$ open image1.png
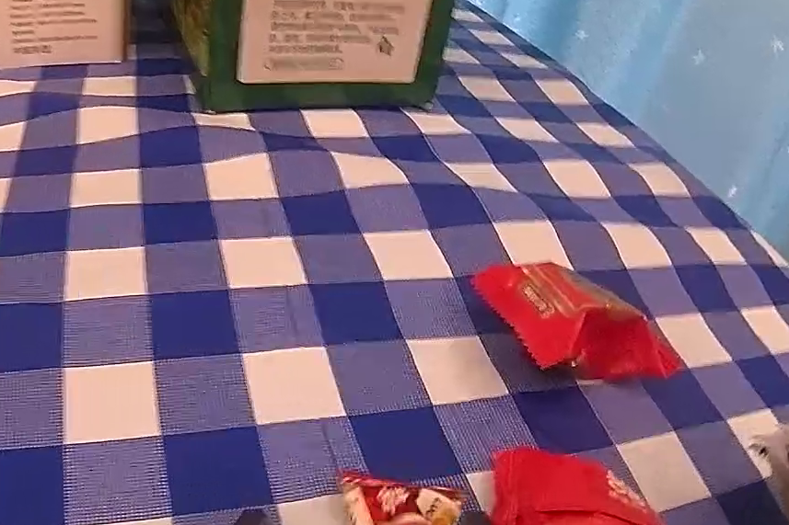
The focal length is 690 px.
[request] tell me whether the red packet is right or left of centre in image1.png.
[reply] right
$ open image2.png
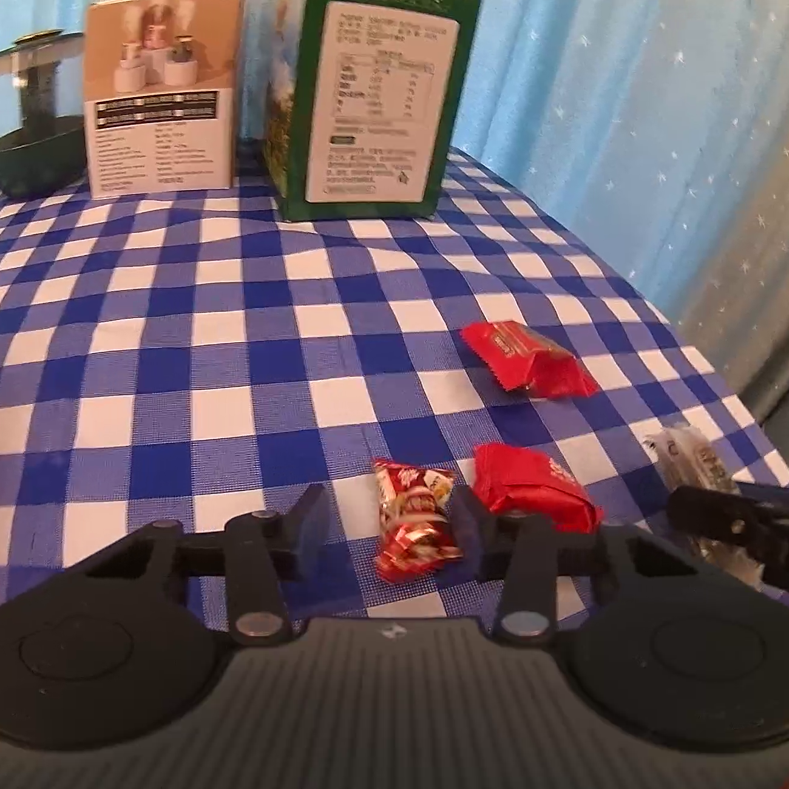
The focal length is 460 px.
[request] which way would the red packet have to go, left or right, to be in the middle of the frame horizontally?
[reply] left
